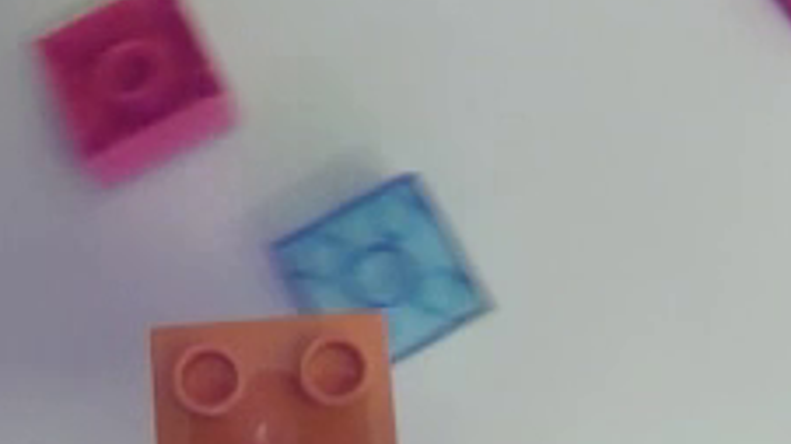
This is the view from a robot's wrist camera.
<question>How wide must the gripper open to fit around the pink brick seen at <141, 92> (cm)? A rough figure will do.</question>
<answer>3cm</answer>
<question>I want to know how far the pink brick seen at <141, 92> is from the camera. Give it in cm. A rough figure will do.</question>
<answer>15cm</answer>
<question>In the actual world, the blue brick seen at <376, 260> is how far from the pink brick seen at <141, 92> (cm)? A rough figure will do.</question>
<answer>6cm</answer>
